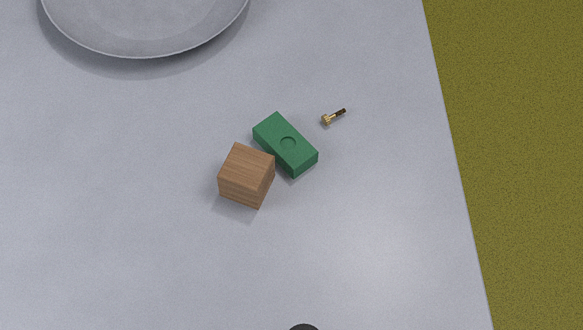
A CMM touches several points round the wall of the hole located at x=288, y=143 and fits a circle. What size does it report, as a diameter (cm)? 1.6
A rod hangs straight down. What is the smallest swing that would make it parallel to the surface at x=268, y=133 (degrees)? 90
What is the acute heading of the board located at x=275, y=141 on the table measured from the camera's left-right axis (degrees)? 49
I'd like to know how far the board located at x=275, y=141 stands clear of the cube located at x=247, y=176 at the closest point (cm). 1.1
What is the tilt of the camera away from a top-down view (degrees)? 30
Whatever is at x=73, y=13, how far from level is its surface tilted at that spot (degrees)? 24
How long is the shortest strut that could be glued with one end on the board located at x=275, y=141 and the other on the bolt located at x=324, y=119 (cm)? 3.4
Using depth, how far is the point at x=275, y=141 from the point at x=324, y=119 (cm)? 6.0
